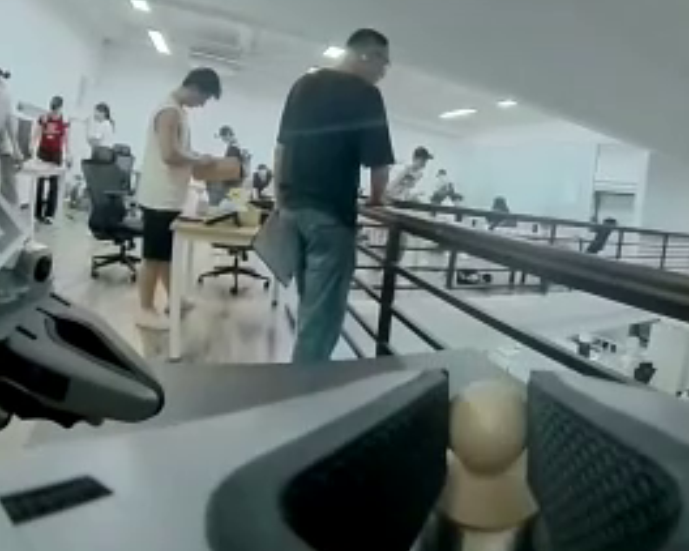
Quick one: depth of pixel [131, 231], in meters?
4.10

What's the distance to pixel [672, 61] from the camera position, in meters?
2.86

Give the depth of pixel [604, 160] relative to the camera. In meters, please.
4.10

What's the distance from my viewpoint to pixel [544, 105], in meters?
3.46

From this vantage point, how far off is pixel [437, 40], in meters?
2.99

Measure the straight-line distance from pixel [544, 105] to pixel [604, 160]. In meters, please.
1.44

